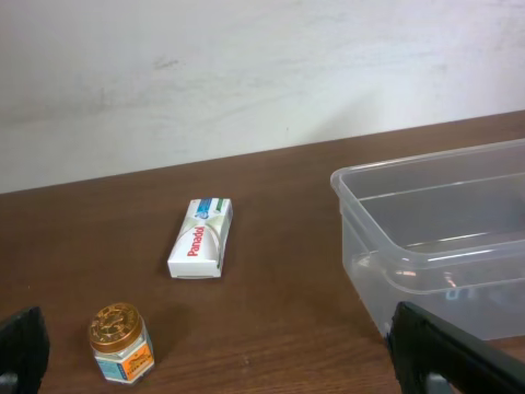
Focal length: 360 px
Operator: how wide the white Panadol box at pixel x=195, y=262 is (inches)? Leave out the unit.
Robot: 1.9
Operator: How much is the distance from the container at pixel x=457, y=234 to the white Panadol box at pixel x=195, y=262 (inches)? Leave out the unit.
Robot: 10.3
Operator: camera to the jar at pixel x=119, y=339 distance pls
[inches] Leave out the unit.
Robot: 9.8
